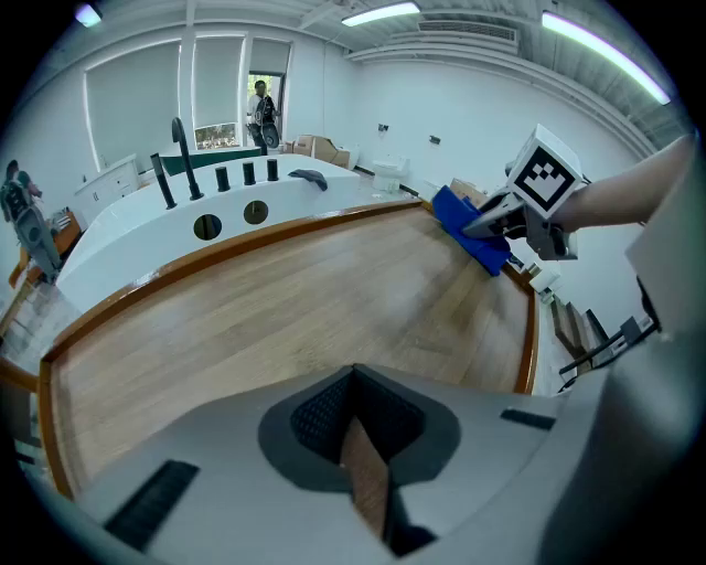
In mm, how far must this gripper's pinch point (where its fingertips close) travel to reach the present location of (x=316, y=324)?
44

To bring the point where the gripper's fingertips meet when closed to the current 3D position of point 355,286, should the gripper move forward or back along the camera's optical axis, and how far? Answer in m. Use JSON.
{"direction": "forward", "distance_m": 0.044}

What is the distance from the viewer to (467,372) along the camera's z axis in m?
0.122

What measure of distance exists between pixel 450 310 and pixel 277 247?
0.192m

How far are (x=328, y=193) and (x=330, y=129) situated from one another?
12.254 ft

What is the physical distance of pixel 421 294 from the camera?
0.547ft

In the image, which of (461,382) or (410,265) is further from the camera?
(410,265)

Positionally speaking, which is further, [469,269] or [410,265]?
[469,269]

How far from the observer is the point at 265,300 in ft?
0.407

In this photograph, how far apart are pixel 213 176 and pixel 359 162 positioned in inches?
142.35

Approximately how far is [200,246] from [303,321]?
0.704 metres

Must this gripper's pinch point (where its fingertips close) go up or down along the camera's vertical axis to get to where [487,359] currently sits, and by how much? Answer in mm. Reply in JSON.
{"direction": "down", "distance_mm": 22}

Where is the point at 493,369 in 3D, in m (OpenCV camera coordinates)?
(0.141, 0.085, 0.127)

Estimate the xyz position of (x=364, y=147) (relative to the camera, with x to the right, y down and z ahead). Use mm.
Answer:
(267, -2982, 3030)

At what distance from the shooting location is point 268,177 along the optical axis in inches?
22.51

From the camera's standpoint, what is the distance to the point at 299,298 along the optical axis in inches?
5.23

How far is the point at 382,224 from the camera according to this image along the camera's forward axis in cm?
23.2

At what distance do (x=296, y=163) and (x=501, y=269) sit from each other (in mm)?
1086

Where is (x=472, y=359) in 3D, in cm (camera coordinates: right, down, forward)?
(11.4, 7.1, 13.1)

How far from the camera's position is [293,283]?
0.461ft

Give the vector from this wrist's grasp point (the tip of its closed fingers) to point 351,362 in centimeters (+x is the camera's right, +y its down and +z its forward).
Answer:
(-0.9, 0.2, 0.2)

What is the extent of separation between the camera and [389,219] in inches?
9.84

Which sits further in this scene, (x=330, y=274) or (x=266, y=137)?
(x=266, y=137)

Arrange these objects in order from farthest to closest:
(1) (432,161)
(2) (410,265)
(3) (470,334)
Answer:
(1) (432,161) → (2) (410,265) → (3) (470,334)

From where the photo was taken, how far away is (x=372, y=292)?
0.154 m

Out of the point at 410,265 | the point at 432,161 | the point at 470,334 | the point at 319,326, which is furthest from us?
the point at 432,161

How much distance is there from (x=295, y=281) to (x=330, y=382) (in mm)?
89
